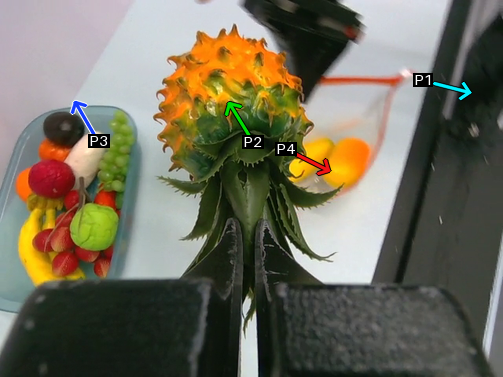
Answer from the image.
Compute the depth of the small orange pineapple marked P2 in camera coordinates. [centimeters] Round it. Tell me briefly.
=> Around 15 cm.
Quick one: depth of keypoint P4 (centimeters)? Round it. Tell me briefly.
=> Estimated at 45 cm.
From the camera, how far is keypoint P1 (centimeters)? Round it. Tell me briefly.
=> Roughly 51 cm.
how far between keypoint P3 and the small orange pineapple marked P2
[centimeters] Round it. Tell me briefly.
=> Around 66 cm.
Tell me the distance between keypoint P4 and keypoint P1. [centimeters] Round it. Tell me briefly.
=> Just about 30 cm.
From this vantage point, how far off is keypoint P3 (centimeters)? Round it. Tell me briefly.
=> I'd estimate 68 cm.
